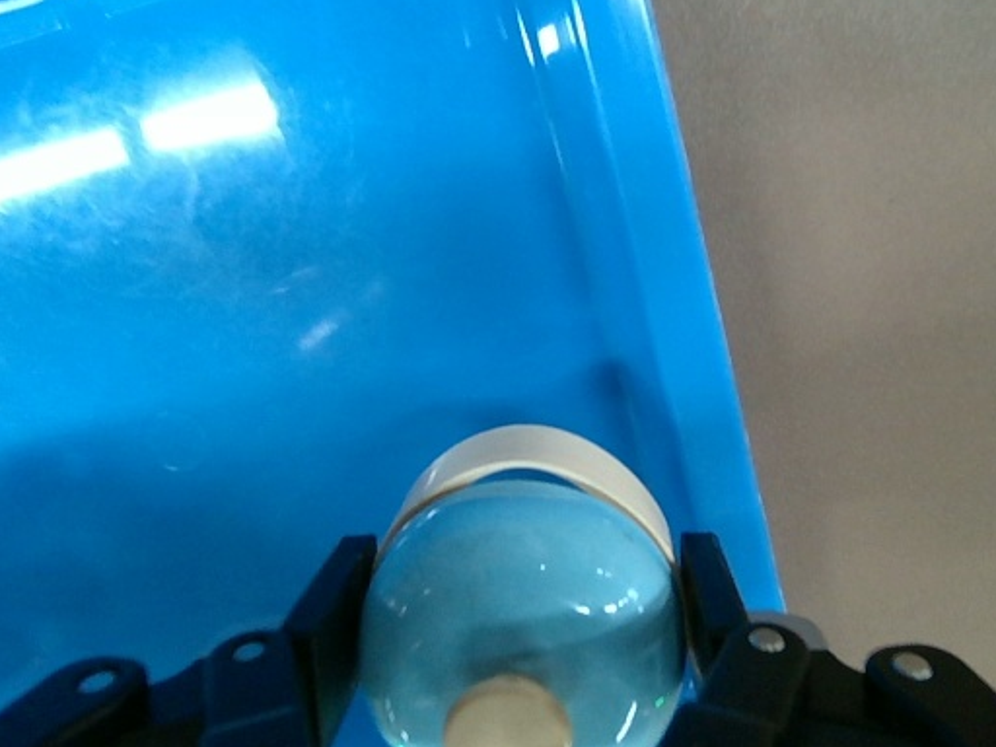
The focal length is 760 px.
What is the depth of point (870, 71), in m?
0.165
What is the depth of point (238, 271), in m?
0.178
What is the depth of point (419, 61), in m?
0.164
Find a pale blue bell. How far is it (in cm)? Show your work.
Location: (524, 600)
Edges: (368, 589), (679, 589)
Apparent size = 679 − 368 = 311 px
Physical size ≈ 5.4 cm
Distance = focal length × physical size / apparent size = 760 × 5.4 / 311 = 13.2 cm
